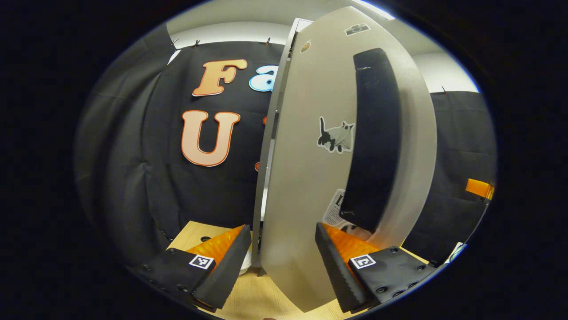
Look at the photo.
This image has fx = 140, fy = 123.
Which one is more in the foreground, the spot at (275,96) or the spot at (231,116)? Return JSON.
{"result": "spot at (275,96)"}
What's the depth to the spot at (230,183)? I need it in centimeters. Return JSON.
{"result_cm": 70.2}
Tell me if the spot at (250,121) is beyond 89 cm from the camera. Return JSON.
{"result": false}
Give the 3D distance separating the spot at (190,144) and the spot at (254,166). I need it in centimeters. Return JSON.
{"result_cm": 36.6}
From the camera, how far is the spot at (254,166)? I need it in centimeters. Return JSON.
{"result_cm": 72.4}
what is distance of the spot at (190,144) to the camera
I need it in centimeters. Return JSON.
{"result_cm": 61.9}
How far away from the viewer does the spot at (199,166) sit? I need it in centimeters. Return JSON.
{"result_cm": 64.7}
